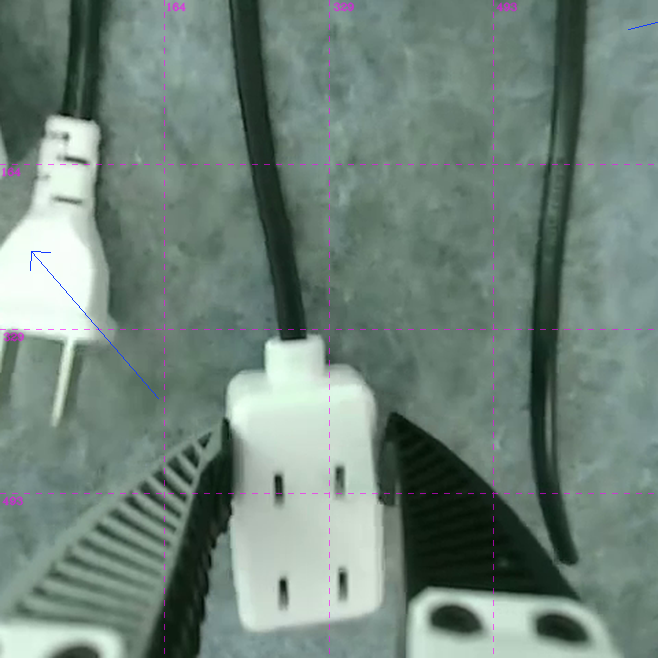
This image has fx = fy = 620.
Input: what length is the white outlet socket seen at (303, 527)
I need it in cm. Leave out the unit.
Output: 5.5
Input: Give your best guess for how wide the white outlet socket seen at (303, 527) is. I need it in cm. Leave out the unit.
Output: 2.7
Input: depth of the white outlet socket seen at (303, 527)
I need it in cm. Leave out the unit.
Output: 11.6
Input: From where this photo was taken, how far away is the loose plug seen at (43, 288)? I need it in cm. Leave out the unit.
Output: 10.7
